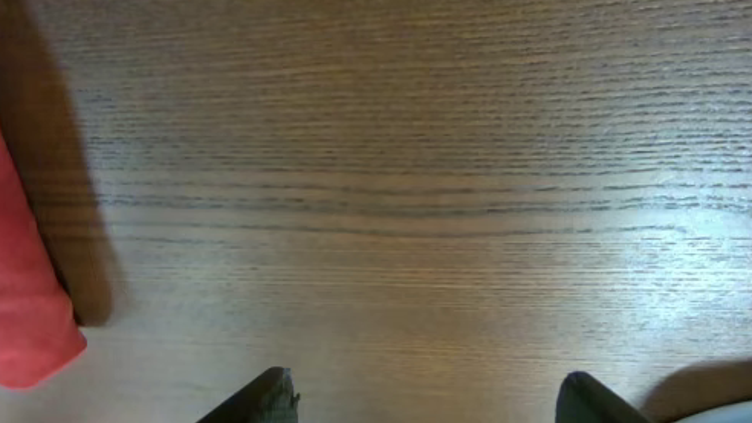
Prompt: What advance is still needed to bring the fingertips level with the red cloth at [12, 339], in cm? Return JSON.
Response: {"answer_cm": 11.2}

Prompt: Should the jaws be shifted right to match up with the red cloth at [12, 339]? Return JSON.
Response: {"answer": false}

